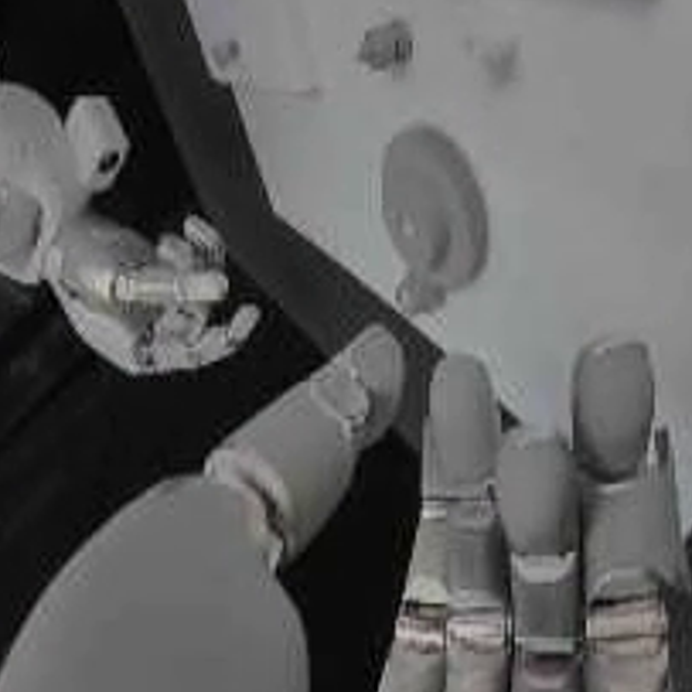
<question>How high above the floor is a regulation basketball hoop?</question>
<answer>10 feet (about 3.05 m)</answer>
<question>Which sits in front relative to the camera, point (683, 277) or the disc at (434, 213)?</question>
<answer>Point (683, 277)</answer>
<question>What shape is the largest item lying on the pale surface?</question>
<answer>A rounded oval</answer>
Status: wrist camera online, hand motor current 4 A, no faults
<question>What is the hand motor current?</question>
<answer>4 A</answer>
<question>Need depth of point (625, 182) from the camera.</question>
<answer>About 12.3 centimetres</answer>
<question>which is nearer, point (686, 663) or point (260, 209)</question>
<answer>Point (686, 663)</answer>
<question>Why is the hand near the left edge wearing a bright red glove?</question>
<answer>It isn't wearing a red glove; it is a bare mechanical hand with pale, jointed fingers.</answer>
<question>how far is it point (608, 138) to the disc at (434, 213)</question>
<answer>About 7.9 centimetres</answer>
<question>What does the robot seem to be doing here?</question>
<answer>It seems to be getting ready to handle an item on a pale surface.</answer>
